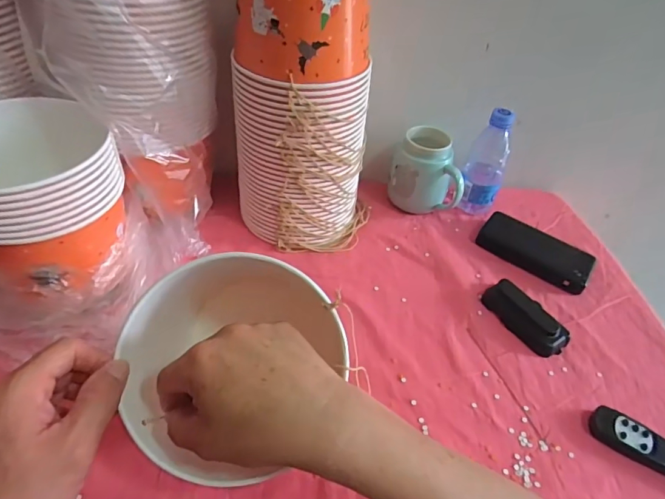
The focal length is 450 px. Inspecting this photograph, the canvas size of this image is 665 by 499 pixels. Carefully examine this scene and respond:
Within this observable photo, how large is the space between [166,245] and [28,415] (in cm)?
30.2

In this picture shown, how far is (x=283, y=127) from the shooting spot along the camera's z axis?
497mm

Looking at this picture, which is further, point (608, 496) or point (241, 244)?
point (241, 244)

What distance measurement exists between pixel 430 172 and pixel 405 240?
10.5 centimetres

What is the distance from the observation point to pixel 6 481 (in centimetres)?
24.7

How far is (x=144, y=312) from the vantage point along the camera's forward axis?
1.093 feet

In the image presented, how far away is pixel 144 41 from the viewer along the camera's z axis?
418mm

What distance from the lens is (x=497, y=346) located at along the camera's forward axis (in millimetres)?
531

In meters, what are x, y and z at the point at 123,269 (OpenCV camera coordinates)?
(-0.221, 0.021, 0.484)

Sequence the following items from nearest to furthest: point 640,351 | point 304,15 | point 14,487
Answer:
point 14,487
point 304,15
point 640,351

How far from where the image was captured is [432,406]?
472 millimetres

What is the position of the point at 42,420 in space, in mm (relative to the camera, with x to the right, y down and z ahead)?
(-170, 100, 270)

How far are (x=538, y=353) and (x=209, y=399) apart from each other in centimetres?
41.2

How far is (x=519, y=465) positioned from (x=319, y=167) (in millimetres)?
378

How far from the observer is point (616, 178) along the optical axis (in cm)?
80.6

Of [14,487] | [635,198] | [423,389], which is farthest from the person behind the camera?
[635,198]

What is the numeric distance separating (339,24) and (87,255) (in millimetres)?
344

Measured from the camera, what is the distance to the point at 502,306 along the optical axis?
566mm

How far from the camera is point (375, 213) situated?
0.68m

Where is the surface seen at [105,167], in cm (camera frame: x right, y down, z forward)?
(-22.6, -8.2, 45.2)

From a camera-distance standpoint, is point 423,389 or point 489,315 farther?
point 489,315

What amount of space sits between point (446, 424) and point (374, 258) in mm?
237

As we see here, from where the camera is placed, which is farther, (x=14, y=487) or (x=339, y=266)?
(x=339, y=266)
